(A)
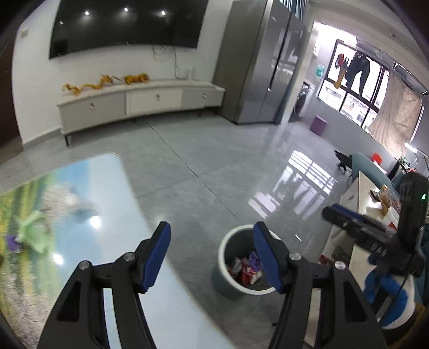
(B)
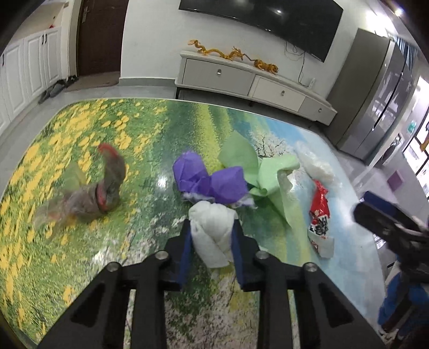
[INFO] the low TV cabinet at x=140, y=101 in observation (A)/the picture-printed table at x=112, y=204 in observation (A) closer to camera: The picture-printed table.
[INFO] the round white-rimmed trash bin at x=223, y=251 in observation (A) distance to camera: 454 mm.
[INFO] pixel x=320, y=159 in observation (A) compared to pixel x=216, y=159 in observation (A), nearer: Pixel x=216, y=159 in observation (A).
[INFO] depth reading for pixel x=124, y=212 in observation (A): 266 mm.
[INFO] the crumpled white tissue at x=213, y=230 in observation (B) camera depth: 109 mm.
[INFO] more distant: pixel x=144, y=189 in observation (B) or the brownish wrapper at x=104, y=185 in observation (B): Pixel x=144, y=189 in observation (B).
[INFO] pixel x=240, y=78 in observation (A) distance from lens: 1595 mm.
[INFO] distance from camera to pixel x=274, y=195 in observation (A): 1106 mm.
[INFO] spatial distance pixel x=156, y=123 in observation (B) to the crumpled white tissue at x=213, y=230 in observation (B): 169 mm.
